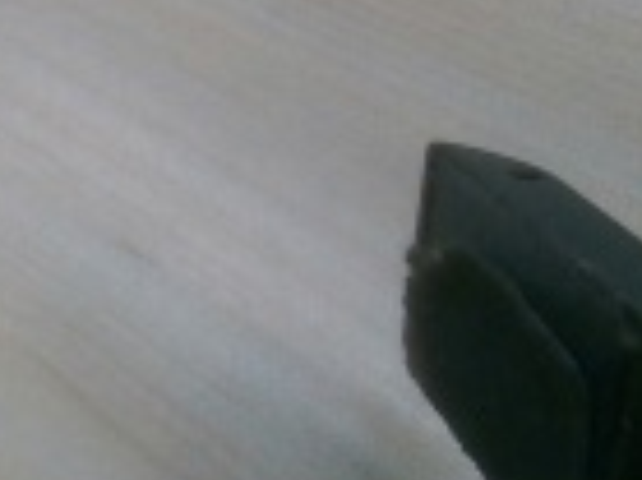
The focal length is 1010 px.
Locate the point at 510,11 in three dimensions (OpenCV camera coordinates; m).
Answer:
(0.028, -0.036, 0.166)

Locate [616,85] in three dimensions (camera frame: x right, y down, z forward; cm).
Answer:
(4.1, -2.3, 16.0)

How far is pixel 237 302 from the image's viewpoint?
5.66 inches

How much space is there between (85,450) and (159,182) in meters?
0.042

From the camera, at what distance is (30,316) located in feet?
0.466

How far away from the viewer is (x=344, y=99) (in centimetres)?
15.9

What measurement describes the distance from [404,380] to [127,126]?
0.056 meters

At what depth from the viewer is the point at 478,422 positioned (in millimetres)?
91

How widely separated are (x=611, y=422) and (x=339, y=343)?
6.9 cm

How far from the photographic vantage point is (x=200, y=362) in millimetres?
140

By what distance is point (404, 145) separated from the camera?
0.155 metres

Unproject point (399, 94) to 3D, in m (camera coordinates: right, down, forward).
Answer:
(0.011, -0.022, 0.159)

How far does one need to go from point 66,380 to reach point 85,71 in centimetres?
5.3

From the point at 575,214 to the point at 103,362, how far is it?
0.075 meters

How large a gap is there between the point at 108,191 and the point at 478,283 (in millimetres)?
78

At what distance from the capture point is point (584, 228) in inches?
3.29

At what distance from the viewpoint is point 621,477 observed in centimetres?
7.5

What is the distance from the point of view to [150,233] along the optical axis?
148 mm
